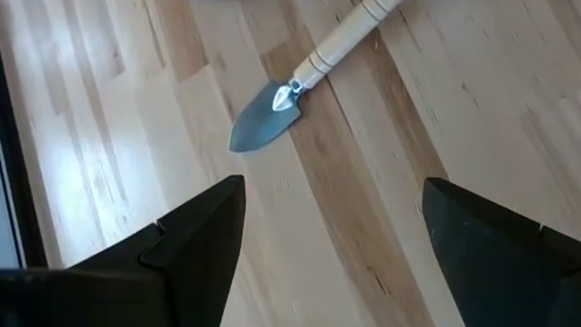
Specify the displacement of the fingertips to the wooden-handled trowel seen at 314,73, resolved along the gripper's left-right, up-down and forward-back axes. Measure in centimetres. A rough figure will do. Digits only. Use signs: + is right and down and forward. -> [0, -1, 16]
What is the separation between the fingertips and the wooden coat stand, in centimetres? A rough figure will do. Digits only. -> no wooden coat stand visible
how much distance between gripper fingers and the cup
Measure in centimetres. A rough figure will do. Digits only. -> cup not visible
